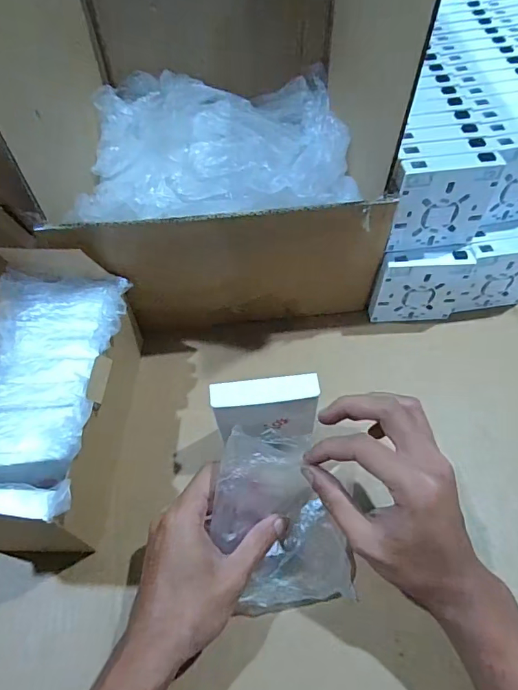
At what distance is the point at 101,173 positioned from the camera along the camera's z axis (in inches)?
19.15

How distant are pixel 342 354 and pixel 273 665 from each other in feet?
0.92

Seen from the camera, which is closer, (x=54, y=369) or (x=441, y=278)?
(x=54, y=369)

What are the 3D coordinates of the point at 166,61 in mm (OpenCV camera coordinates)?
(-110, -336, 536)

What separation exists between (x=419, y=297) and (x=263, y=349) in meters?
0.17

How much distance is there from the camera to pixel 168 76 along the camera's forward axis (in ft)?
1.77

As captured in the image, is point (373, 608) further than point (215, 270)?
No

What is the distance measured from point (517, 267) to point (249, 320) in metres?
0.28

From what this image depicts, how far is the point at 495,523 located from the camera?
0.39m

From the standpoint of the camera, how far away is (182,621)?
278 millimetres

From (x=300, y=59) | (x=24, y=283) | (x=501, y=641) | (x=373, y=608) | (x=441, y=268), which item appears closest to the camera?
(x=501, y=641)

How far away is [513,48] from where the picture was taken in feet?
1.58

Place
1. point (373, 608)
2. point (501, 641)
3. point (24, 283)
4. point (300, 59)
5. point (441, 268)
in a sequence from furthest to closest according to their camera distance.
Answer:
point (300, 59), point (441, 268), point (24, 283), point (373, 608), point (501, 641)

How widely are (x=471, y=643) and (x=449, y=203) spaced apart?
0.34 meters

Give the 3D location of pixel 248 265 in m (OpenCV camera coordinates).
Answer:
(-0.011, -0.082, 0.462)

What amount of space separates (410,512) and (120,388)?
0.963ft

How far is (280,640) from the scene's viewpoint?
33.6 centimetres

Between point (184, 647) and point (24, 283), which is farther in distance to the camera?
point (24, 283)

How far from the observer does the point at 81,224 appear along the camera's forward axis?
37.4 centimetres

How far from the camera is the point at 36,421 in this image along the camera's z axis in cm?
33.2

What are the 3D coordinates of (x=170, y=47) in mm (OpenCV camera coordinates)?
(-103, -348, 528)

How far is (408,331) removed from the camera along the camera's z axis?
0.49 m
